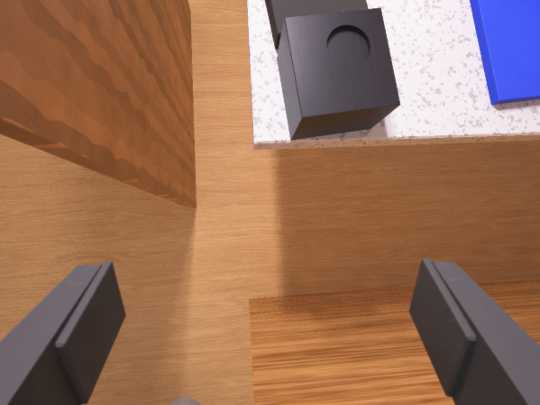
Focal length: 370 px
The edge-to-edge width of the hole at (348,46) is 0.03 meters.
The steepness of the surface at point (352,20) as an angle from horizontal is 1°.
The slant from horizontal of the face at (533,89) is 0°.
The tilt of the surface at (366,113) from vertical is 1°.
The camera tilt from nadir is 6°.
